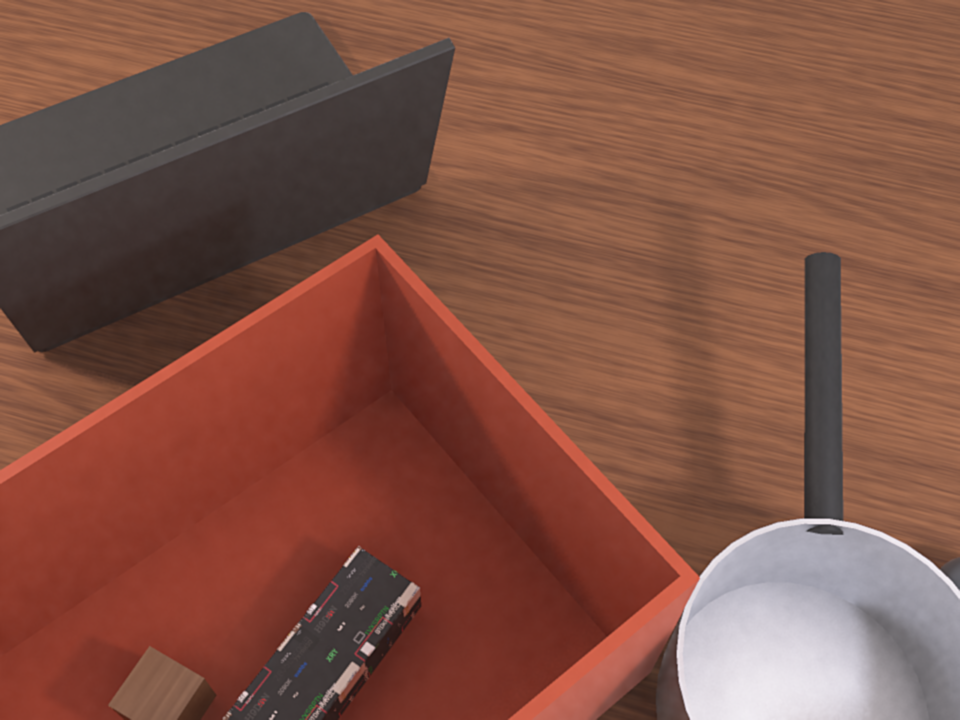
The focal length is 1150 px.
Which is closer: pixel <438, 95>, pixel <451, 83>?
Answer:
pixel <438, 95>
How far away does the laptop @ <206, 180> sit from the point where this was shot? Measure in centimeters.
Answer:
69.2 cm
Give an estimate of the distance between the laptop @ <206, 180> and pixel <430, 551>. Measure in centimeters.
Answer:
26.9 cm
